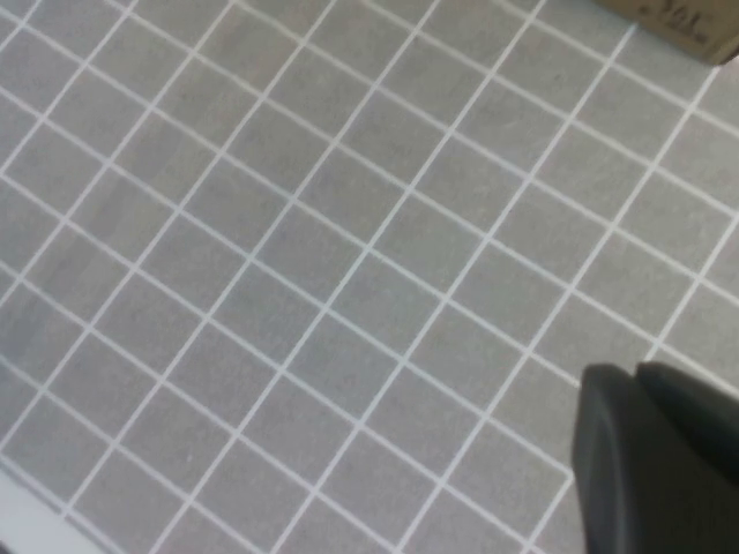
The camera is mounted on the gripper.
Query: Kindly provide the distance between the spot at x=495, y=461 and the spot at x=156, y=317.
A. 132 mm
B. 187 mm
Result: B. 187 mm
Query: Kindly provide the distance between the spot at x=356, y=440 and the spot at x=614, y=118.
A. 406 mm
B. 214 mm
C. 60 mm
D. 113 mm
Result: B. 214 mm
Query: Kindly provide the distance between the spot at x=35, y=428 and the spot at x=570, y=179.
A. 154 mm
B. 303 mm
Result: B. 303 mm
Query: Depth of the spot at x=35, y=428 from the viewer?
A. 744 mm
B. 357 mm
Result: B. 357 mm
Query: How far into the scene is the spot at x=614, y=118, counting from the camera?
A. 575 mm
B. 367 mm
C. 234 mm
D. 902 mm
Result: B. 367 mm
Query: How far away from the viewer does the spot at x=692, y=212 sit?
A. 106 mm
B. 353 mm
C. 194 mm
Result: B. 353 mm
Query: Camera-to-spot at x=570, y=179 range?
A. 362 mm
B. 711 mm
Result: A. 362 mm
